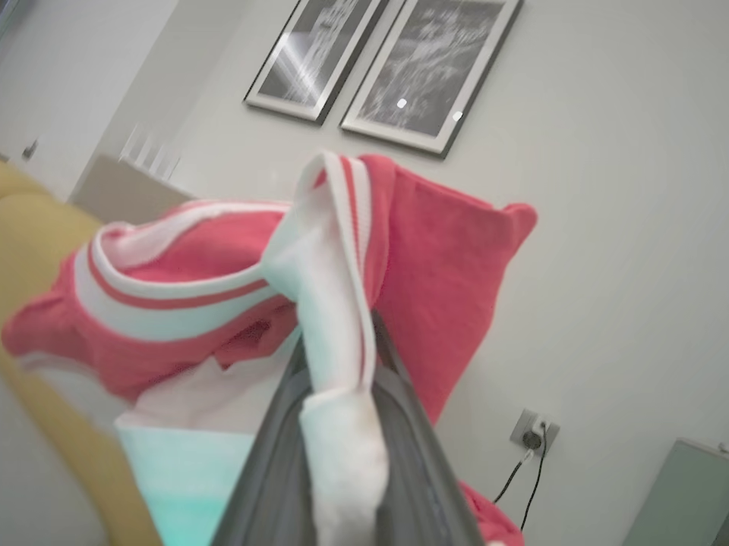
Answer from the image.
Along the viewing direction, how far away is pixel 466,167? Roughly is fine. I'd say 44 in.
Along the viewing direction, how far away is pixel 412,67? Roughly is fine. I'd say 50 in.
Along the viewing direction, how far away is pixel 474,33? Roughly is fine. I'd say 49 in.
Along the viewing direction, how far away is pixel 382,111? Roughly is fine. I'd say 50 in.
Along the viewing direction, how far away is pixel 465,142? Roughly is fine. I'd say 45 in.
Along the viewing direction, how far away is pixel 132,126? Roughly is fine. I'd say 59 in.
